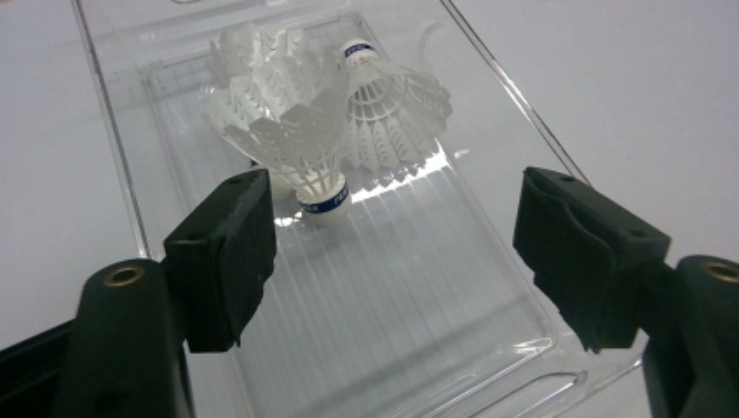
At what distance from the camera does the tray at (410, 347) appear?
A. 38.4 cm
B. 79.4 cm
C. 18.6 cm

C

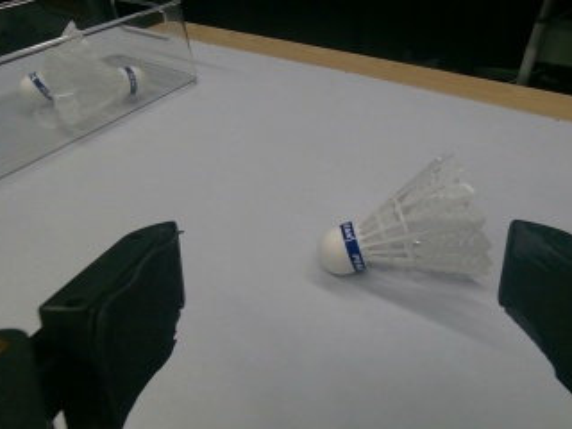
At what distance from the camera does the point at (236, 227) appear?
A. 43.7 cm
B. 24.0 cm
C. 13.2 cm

B

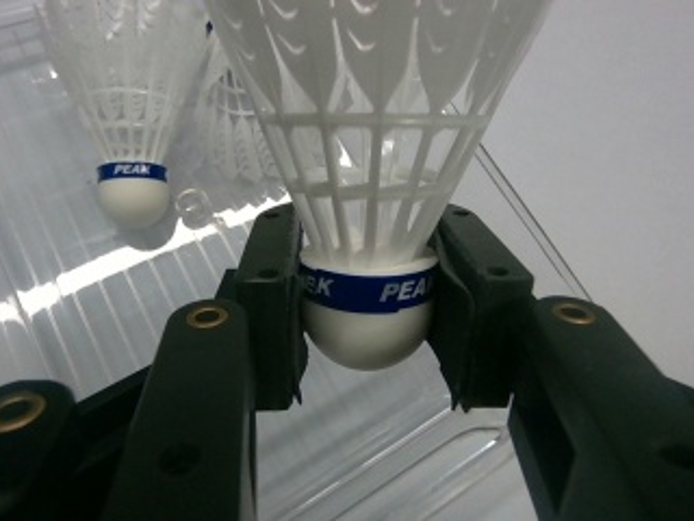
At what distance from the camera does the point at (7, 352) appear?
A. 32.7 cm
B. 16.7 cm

B

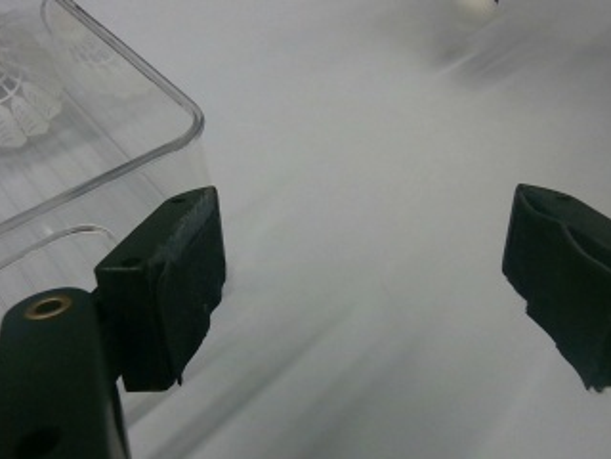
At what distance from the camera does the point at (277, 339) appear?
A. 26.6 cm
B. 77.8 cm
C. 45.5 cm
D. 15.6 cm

D

